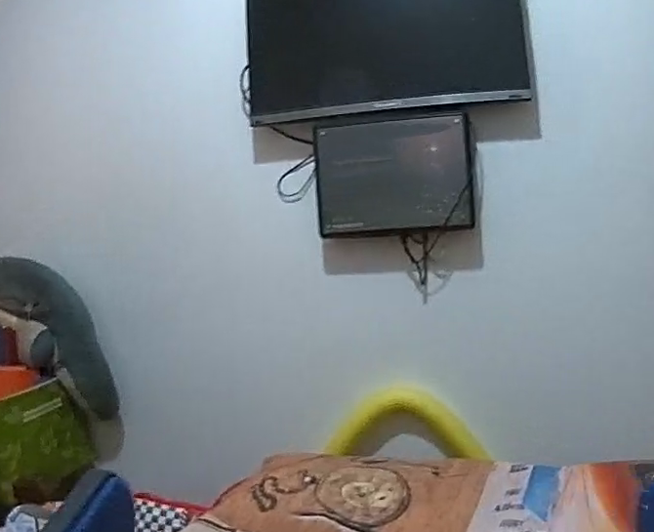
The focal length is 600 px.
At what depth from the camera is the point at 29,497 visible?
117.1cm

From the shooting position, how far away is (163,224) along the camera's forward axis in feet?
5.665

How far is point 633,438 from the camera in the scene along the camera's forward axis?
141.3 centimetres

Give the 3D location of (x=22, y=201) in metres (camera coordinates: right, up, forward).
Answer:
(-1.035, 0.232, 1.867)

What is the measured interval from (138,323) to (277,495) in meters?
1.112

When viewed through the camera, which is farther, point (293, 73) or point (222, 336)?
point (222, 336)

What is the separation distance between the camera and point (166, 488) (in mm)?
1783

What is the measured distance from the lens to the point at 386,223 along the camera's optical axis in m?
1.479

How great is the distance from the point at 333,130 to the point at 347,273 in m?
0.376

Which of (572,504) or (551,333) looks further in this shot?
(551,333)

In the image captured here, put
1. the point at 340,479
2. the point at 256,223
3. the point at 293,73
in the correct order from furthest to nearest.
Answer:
the point at 256,223, the point at 293,73, the point at 340,479

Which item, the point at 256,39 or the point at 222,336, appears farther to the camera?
the point at 222,336

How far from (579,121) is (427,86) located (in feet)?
1.304

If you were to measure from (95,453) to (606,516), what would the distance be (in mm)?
1679

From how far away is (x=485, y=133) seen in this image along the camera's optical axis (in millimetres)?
1477

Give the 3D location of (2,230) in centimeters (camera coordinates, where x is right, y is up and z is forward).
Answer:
(-113.7, 14.0, 189.9)

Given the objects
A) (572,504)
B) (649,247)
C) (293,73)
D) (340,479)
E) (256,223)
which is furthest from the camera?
(256,223)

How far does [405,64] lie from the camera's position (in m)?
1.452

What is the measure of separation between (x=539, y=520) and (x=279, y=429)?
1.086 m

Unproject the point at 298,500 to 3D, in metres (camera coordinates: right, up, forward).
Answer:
(-0.042, -0.312, 0.768)

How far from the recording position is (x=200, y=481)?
68.87 inches

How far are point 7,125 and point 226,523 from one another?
5.683 ft

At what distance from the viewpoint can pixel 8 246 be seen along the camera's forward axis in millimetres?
1893
